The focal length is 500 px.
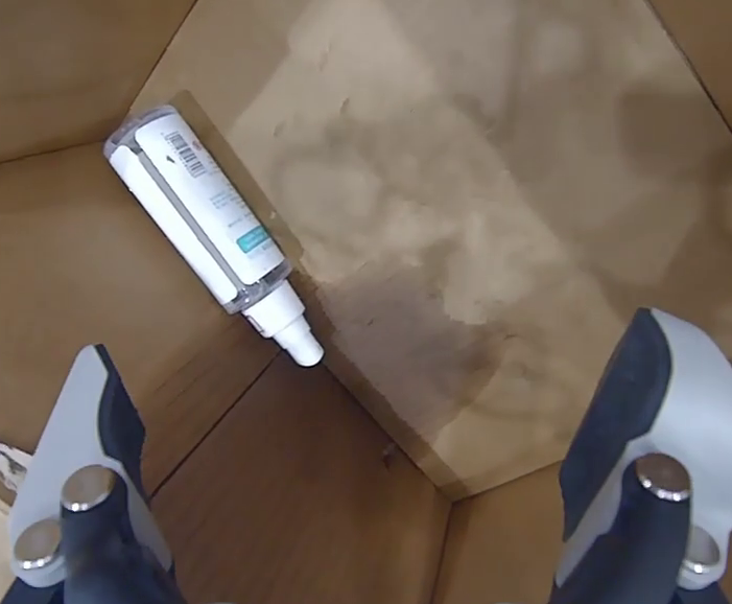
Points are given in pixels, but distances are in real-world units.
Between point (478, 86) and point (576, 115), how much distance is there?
41mm

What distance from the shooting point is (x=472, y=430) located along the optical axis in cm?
28.1

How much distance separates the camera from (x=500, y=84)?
0.642 ft

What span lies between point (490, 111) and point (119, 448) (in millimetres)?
177

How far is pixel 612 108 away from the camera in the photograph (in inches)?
7.33

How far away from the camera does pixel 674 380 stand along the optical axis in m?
0.08

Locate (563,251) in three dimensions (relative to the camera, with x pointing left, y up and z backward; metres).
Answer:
(-0.086, 0.020, -0.219)

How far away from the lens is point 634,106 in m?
0.18

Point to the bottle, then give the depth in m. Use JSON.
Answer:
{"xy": [209, 223], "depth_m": 0.230}

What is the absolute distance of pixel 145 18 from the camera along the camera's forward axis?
0.20 meters

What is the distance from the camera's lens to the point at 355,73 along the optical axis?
0.697ft

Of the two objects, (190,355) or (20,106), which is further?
(190,355)

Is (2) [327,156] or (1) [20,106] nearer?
(1) [20,106]

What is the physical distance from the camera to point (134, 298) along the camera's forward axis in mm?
231

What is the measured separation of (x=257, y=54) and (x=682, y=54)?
0.17 m

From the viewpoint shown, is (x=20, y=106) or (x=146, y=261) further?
(x=146, y=261)

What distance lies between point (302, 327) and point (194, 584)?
118mm

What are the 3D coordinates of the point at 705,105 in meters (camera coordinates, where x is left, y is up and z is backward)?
(-0.124, 0.071, -0.174)
